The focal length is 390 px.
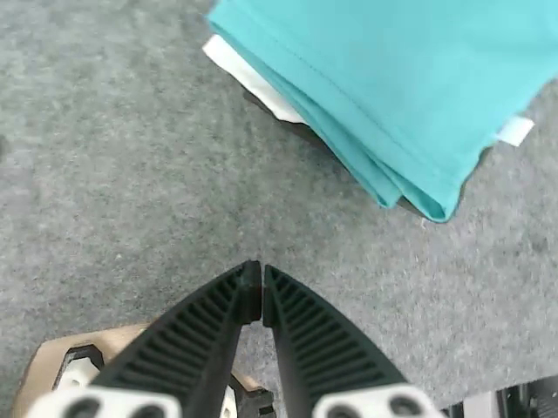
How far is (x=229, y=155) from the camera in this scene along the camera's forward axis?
0.232 m

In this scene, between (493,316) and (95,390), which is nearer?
(95,390)

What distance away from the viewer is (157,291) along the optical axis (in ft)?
0.757

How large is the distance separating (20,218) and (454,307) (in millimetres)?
276

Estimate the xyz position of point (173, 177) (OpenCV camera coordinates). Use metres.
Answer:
(-0.066, -0.019, 0.227)

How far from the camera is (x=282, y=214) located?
0.791 feet

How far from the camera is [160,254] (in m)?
0.230

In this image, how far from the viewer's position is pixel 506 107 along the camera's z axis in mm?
197

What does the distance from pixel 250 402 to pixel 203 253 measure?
0.318ft

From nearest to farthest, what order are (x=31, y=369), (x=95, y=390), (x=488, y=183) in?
(x=95, y=390)
(x=31, y=369)
(x=488, y=183)

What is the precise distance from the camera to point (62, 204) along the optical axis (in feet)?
0.712

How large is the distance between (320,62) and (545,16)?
0.115m

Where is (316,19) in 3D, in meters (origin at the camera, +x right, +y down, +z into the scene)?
(0.013, -0.086, 0.179)

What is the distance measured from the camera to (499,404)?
0.292 meters

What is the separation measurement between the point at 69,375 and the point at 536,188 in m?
0.318

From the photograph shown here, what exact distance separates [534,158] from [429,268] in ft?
0.350

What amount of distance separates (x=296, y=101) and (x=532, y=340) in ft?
0.835

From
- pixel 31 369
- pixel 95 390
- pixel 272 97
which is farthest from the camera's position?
pixel 31 369

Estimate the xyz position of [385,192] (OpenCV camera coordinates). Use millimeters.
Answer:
(50, -9, 202)

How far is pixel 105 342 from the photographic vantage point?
0.747ft

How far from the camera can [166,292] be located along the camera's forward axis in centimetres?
23.2

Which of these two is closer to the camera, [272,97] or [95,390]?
[95,390]

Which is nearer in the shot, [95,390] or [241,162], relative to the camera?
[95,390]
